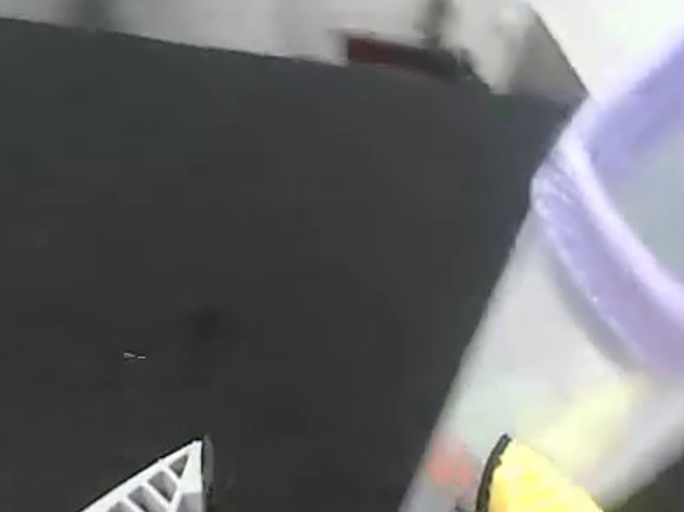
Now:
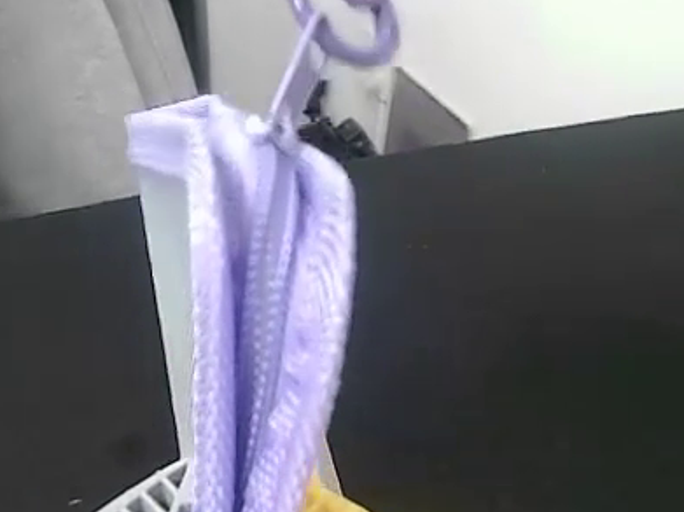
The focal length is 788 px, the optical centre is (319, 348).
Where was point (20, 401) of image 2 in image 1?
[89, 232]
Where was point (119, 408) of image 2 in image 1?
[192, 271]
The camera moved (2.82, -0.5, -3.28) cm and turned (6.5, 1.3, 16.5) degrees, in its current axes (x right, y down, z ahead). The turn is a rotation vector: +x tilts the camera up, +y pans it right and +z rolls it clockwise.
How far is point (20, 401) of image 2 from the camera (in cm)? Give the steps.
In image 1: (89, 232)
Lens distortion: small
Without the rotation = (89, 232) rotated by (-6.5, -1.3, -16.5) degrees = (60, 393)
Shift in x = 60 - 20 = 40 px
Pixels from centre = 60 - 319 = -259 px
Depth = (focal length * move right - pixels from centre * move ahead) / shift = (788 * 2.82 - (-259) * (-3.28)) / 40 = (2222.16 - 849.52) / 40 = 1372.64 / 40 = 34.3 cm
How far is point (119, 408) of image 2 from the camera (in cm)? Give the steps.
In image 1: (192, 271)
Lens distortion: small
Without the rotation = (192, 271) rotated by (-6.5, -1.3, -16.5) degrees = (170, 401)
Shift in x = 170 - 119 = 51 px
Pixels from centre = 170 - 319 = -149 px
Depth = (focal length * move right - pixels from centre * move ahead) / shift = (788 * 2.82 - (-149) * (-3.28)) / 51 = (2222.16 - 488.72) / 51 = 1733.44 / 51 = 34.0 cm
